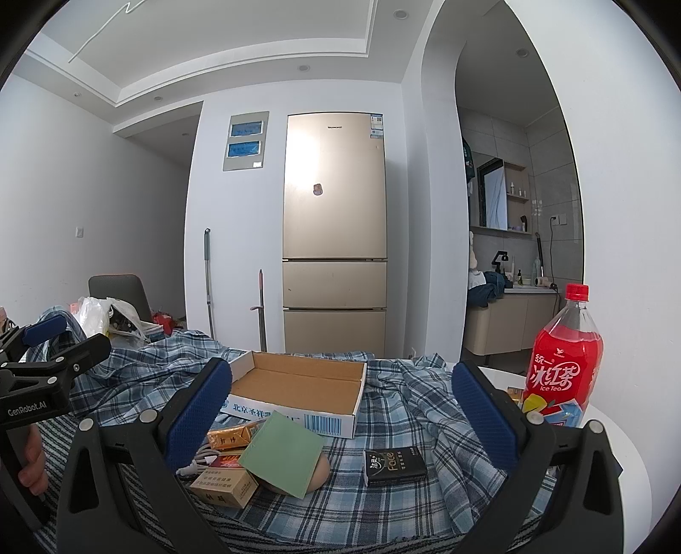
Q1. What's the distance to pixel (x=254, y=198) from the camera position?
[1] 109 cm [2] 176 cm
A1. 2

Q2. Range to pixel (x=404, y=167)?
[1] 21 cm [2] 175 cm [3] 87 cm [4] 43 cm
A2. 2

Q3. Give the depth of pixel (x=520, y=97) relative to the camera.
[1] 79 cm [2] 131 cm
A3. 2

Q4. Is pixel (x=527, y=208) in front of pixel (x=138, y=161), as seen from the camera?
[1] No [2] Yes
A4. 2

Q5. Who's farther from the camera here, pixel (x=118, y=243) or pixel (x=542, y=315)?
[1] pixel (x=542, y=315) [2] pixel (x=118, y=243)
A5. 2

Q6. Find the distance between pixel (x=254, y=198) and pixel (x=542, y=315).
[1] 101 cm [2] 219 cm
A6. 2

